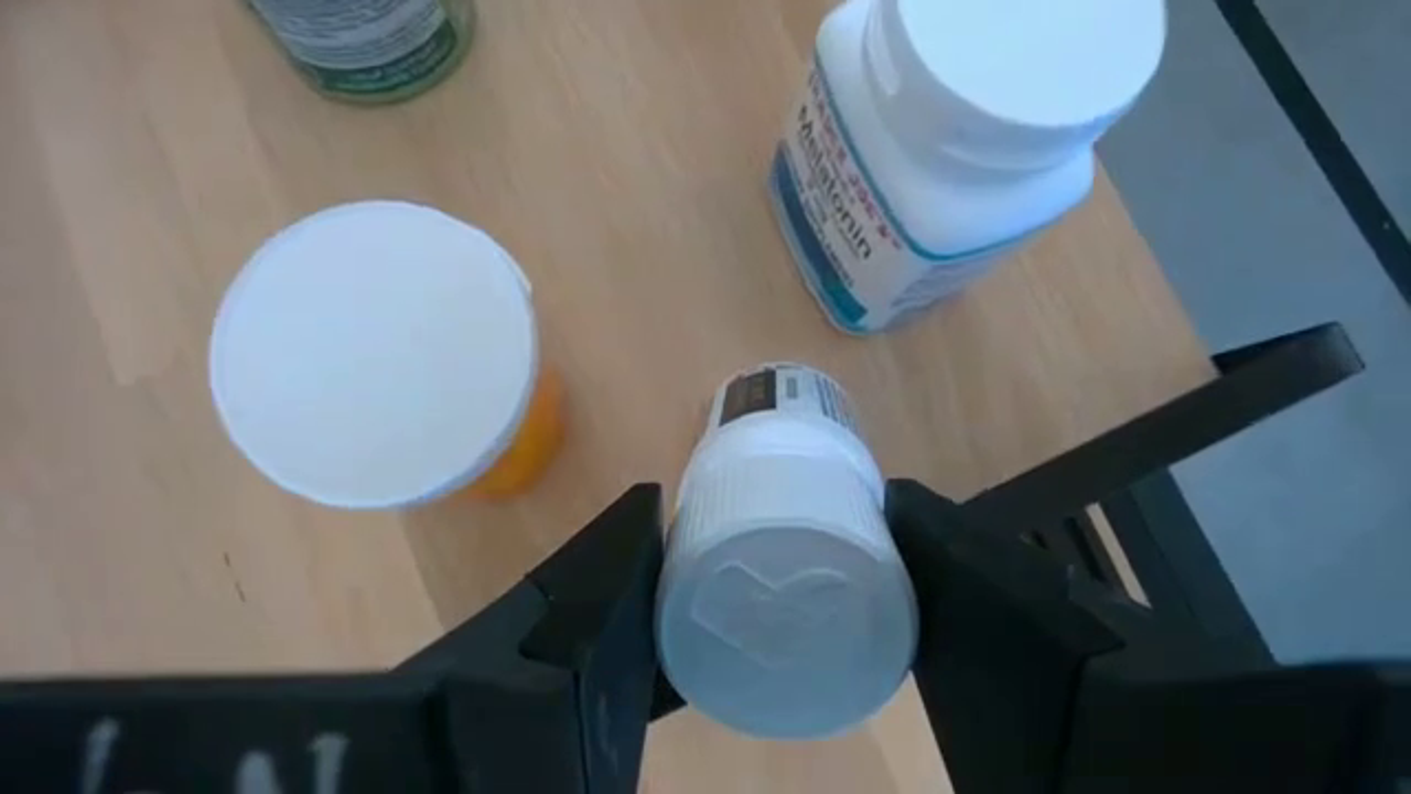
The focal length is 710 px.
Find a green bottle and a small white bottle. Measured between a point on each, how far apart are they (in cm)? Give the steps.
Green bottle: at (375, 51), depth ≈ 15.7 cm
Small white bottle: at (966, 91), depth ≈ 8.9 cm
Difference in the image plane ≈ 11.2 cm
Depth difference = 15.7 - 8.9 = 6.8 cm
Straight-line distance = √(difference in the image plane² + depth difference²) = √(11.2² + 6.8²) = 13.1 cm
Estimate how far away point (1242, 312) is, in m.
1.056
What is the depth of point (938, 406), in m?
0.161
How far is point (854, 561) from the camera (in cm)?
7.9
